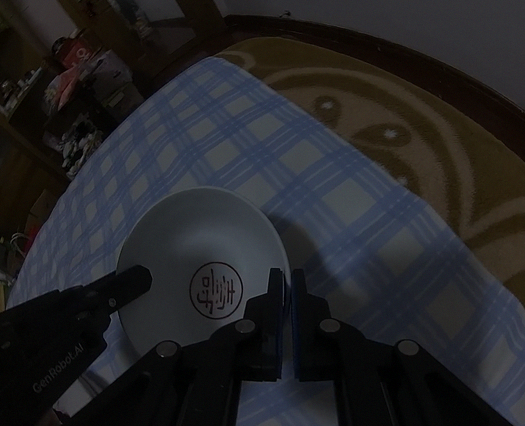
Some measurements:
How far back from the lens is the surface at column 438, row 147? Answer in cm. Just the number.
17.5

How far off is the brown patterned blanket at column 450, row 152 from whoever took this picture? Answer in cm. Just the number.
16.8

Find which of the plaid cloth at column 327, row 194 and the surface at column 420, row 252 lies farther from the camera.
plaid cloth at column 327, row 194

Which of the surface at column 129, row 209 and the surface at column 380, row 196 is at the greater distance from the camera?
surface at column 129, row 209

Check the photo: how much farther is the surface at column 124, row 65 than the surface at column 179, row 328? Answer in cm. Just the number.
99.8

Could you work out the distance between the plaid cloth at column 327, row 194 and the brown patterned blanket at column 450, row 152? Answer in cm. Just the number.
11.9

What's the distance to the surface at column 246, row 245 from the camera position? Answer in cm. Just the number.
15.8

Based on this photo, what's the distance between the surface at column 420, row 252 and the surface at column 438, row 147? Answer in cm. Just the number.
10.2

